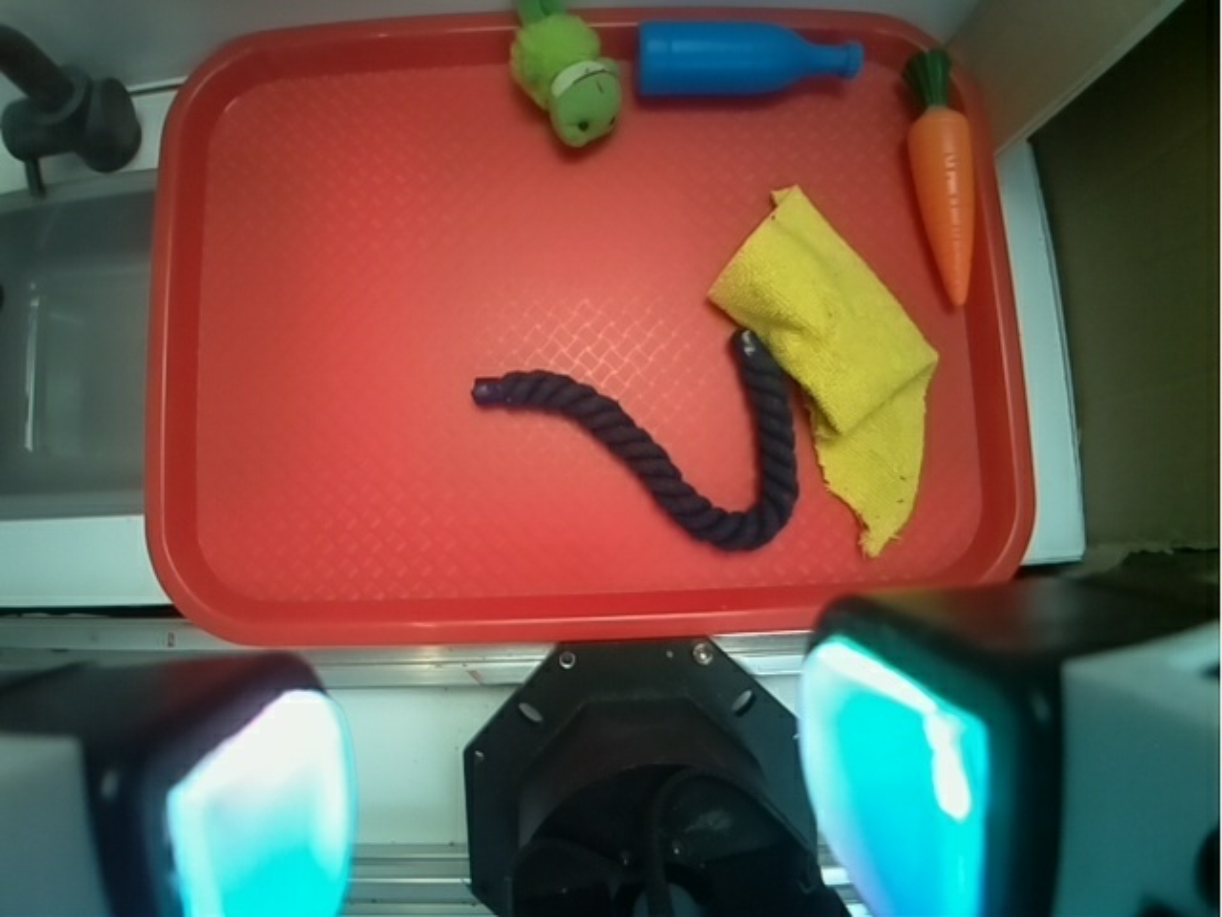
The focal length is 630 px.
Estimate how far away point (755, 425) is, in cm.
28.9
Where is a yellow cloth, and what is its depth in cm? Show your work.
Location: (850, 344)
Edge pixels: (761, 223), (917, 481)
Apparent span = √((917 − 761)² + (481 − 223)²) = 301 px
True span ≈ 13.5 cm
Depth = focal length × true span ÷ apparent span = 630 × 13.5 ÷ 301 = 28.3 cm
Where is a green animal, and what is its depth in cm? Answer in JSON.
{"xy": [568, 73], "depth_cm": 27.5}
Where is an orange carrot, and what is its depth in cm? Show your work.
Location: (940, 170)
Edge pixels: (913, 180), (972, 175)
Apparent span = √((972 − 913)² + (180 − 175)²) = 59 px
True span ≈ 2.6 cm
Depth = focal length × true span ÷ apparent span = 630 × 2.6 ÷ 59 = 27.8 cm
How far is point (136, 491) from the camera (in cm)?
29.2
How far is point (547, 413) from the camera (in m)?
0.291
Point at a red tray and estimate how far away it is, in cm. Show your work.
Location: (346, 480)
Edge pixels: (149, 339), (1014, 310)
Apparent span = √((1014 − 149)² + (339 − 310)²) = 865 px
True span ≈ 40.3 cm
Depth = focal length × true span ÷ apparent span = 630 × 40.3 ÷ 865 = 29.4 cm
